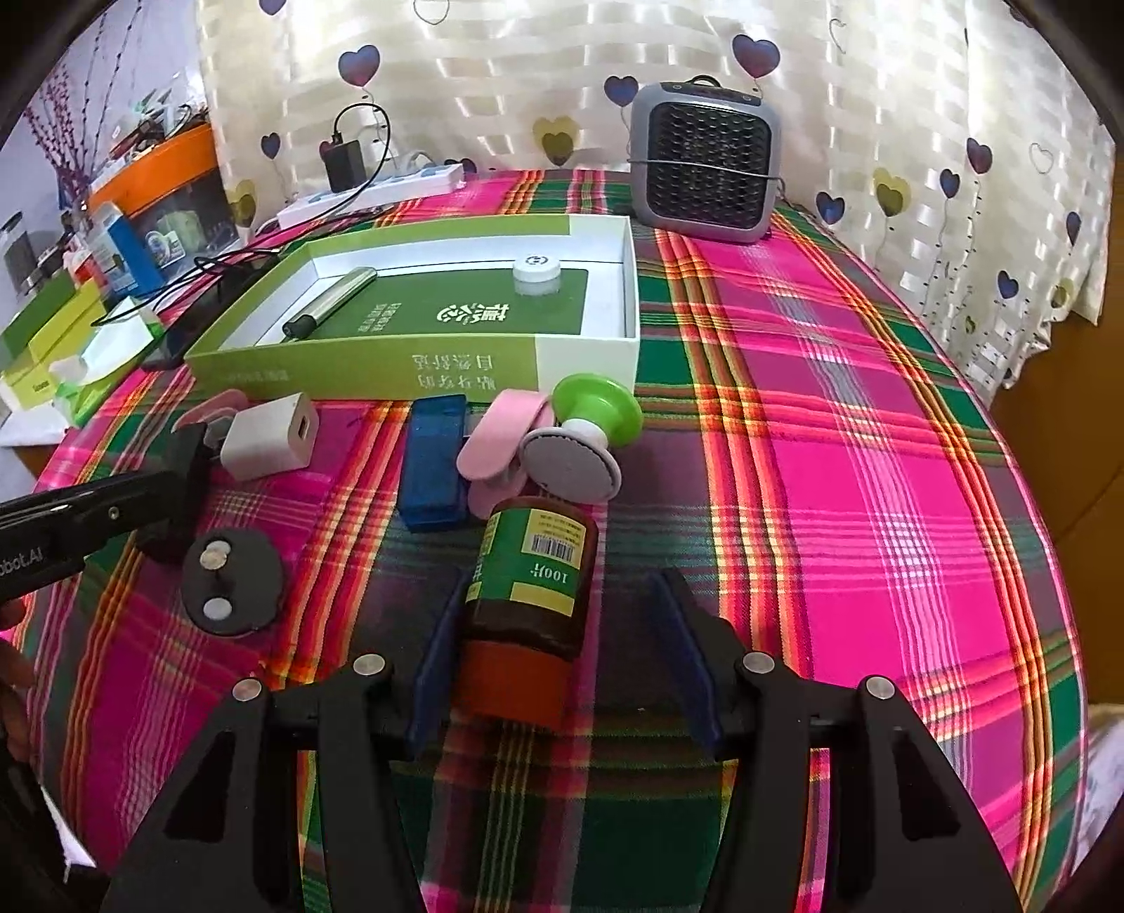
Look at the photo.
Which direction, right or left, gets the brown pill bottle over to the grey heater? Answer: right
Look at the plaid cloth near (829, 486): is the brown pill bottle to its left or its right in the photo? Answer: left
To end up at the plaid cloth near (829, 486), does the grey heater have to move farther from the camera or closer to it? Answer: closer
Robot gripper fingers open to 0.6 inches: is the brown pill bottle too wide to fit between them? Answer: yep
